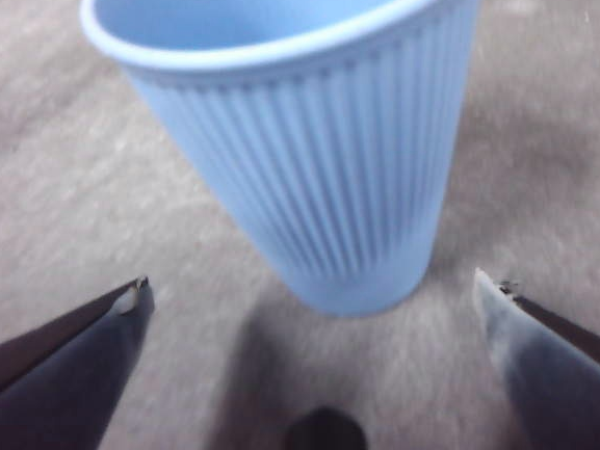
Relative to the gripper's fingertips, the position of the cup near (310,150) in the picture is higher.
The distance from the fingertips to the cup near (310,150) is 6.1 cm.
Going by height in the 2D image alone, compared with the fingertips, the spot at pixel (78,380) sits lower.
